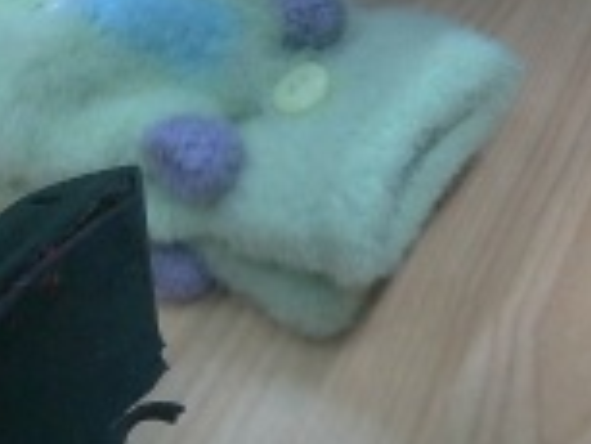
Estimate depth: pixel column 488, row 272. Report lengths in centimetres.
16.2cm
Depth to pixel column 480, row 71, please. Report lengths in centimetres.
15.4cm
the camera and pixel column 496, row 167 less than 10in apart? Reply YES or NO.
YES
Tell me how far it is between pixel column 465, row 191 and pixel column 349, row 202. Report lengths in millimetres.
43mm
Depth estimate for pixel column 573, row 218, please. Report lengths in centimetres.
16.6cm
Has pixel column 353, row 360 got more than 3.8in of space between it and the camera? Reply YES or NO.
YES
